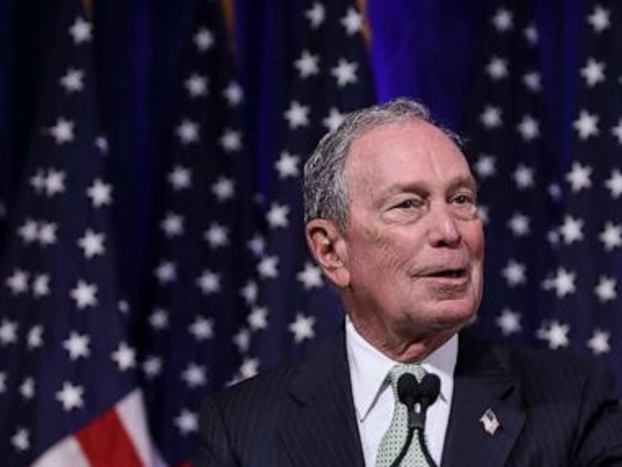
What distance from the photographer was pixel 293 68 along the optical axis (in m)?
5.55

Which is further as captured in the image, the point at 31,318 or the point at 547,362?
the point at 31,318

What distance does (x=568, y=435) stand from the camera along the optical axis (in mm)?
2613

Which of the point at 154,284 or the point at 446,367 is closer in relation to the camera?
the point at 446,367

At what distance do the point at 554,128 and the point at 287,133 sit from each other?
861 mm

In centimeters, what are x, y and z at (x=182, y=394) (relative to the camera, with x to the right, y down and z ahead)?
(-38, 47, 577)

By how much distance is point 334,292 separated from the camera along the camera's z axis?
5.27m

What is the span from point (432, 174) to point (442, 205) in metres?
0.04

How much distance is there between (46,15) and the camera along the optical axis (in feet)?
20.2

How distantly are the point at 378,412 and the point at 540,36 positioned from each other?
3.57 meters

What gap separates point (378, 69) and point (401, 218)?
336 centimetres

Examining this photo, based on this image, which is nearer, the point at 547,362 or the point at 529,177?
the point at 547,362

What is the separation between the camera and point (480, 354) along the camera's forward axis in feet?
8.95

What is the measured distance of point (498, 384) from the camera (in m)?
2.64

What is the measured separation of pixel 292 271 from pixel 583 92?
0.95 metres

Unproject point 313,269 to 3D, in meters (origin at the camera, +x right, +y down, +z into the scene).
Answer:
(0.01, 0.10, 5.37)

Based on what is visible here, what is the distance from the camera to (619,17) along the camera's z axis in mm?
5459

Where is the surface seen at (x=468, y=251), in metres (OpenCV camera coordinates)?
(0.21, 0.02, 2.64)

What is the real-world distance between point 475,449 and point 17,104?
3815 mm

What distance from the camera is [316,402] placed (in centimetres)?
265

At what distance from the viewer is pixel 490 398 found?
2.61 meters
